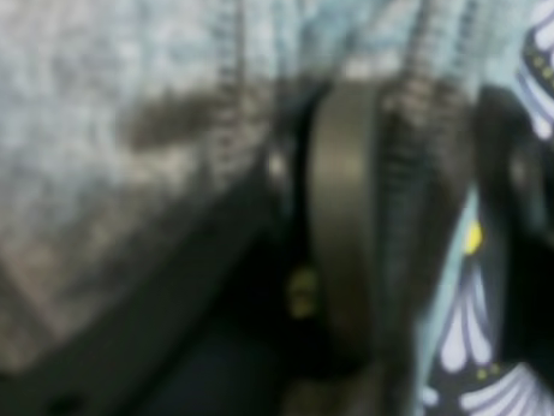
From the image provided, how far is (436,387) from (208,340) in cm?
6.2

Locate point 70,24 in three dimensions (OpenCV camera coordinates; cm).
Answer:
(-2.8, -2.6, 10.0)

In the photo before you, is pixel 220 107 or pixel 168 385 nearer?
pixel 168 385

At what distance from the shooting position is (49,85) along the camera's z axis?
0.331ft

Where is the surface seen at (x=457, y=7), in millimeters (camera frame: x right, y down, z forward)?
(28, -32, 100)

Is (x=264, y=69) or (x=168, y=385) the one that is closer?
(x=168, y=385)

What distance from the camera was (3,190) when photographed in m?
0.102

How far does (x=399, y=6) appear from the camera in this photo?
0.101 m

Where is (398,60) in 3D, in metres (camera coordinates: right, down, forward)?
(0.019, -0.023, 0.101)

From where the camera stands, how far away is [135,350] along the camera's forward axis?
0.070 meters

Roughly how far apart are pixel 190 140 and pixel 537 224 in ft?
0.172

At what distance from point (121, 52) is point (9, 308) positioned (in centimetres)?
4.0

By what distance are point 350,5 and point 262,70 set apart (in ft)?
0.055

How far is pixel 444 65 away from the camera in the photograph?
3.96 inches

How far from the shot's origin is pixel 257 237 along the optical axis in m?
0.085

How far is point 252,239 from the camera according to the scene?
84mm

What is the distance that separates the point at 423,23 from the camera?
3.93 inches

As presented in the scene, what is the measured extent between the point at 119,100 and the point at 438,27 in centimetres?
4.9

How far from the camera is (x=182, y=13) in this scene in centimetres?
10.0

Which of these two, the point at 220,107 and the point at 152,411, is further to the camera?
the point at 220,107
